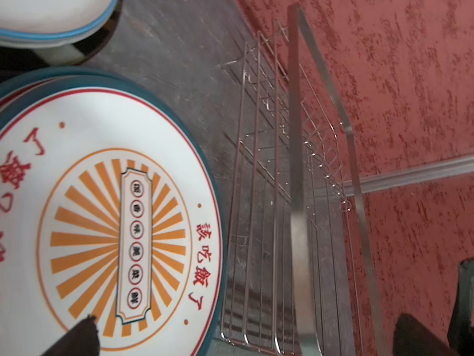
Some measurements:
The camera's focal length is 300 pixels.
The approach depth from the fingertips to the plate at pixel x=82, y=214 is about 3.0 inches.
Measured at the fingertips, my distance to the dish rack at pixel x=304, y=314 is 5.1 inches.
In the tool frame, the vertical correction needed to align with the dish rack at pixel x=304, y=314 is 3.7 inches down.
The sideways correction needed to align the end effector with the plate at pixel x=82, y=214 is 3.5 inches left.
